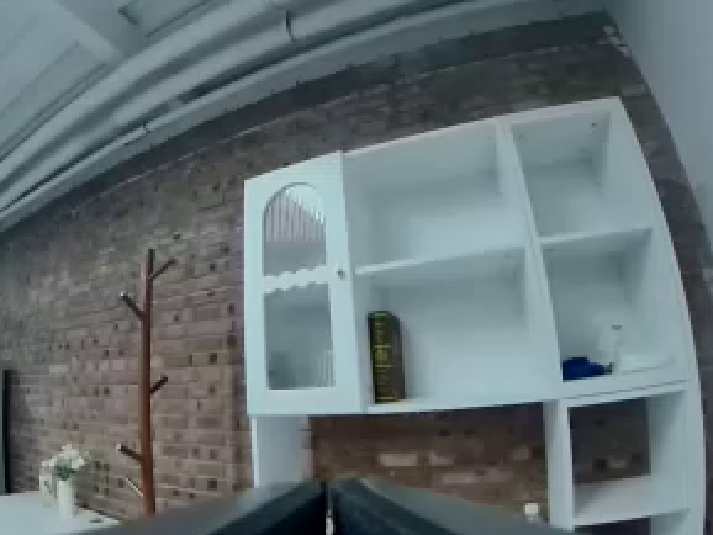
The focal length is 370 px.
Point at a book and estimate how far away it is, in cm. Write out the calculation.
Pixel: (381, 356)
Endpoints: (384, 311), (389, 402)
Span in pixels = √((389 − 384)² + (402 − 311)²) = 91 px
Actual span ≈ 22.2 cm
Distance from the camera = focal length × actual span ÷ span in pixels = 370 × 22.2 ÷ 91 = 90.3 cm
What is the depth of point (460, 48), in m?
1.21
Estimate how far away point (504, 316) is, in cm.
92.9
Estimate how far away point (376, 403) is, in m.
0.85
